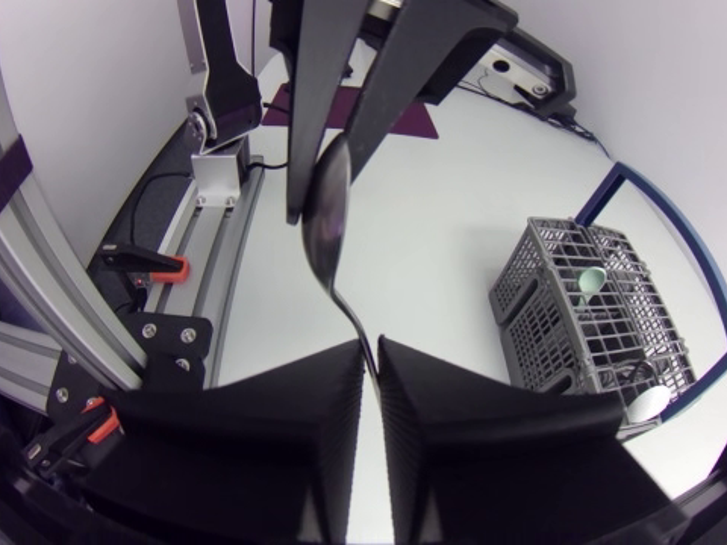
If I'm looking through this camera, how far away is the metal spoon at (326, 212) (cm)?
7.7 cm
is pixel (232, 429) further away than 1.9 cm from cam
yep
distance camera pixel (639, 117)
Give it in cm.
62.7 cm
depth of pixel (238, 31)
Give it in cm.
189.3 cm
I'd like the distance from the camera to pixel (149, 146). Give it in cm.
158.4 cm
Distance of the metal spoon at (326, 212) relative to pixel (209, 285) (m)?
0.277 m
